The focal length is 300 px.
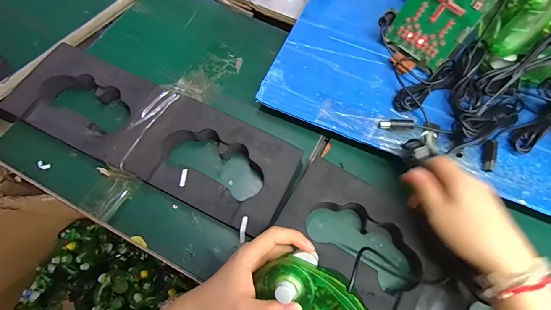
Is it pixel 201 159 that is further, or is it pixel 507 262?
pixel 201 159

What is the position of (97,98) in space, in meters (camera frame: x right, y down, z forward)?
(-0.260, -0.082, 0.433)

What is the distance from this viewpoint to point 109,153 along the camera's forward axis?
0.38 m

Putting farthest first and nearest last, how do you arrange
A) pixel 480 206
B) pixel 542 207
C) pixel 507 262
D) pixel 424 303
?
1. pixel 542 207
2. pixel 424 303
3. pixel 480 206
4. pixel 507 262

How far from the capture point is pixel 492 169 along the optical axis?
0.37m

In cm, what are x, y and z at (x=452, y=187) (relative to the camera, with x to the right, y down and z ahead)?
(17.2, 3.2, 28.7)

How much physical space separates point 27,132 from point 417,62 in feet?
1.84

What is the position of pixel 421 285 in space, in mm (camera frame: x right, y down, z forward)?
(159, 143, 324)

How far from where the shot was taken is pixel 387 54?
44.4 cm

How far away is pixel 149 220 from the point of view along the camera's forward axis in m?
0.38

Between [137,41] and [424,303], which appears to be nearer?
[424,303]

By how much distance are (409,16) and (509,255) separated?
31.4cm

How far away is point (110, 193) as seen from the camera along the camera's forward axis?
15.52 inches

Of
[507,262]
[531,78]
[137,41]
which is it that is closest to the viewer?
[507,262]

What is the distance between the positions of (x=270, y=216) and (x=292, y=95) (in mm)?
172

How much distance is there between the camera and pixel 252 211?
13.99 inches

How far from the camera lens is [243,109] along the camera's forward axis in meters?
0.45

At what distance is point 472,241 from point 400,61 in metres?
0.27

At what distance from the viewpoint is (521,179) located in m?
0.37

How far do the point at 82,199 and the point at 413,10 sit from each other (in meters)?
0.51

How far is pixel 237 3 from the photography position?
0.54 metres

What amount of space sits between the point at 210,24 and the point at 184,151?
0.24 meters

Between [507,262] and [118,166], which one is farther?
[118,166]
